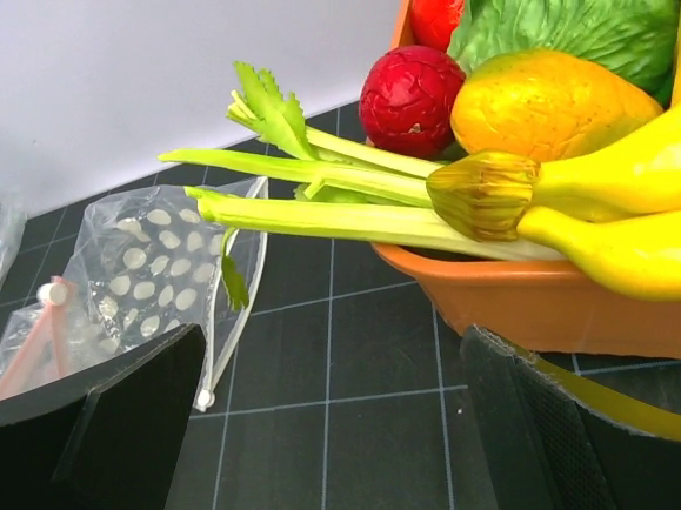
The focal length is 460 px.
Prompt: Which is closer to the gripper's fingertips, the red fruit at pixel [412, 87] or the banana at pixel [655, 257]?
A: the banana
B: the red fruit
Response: A: the banana

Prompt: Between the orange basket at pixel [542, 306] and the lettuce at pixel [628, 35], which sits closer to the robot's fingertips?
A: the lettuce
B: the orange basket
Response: B: the orange basket

